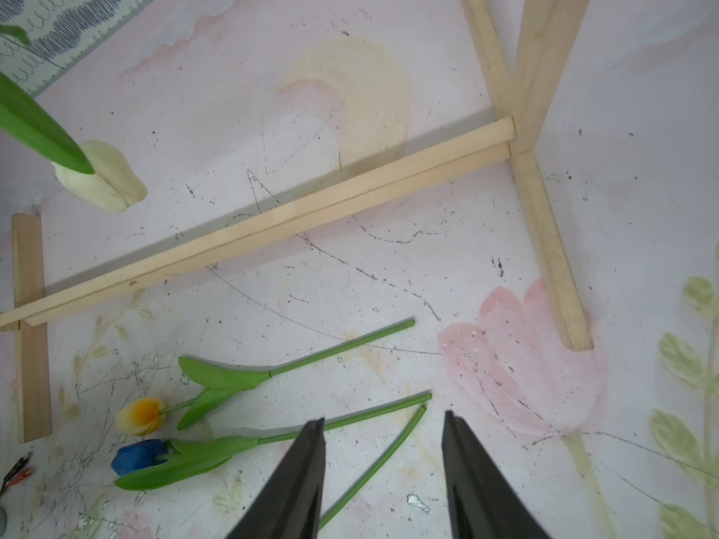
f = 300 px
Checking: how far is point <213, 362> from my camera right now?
0.315 m
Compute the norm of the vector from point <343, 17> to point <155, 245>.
0.301 m
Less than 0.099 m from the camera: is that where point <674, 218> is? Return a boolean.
false
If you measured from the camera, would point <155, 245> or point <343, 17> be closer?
point <343, 17>
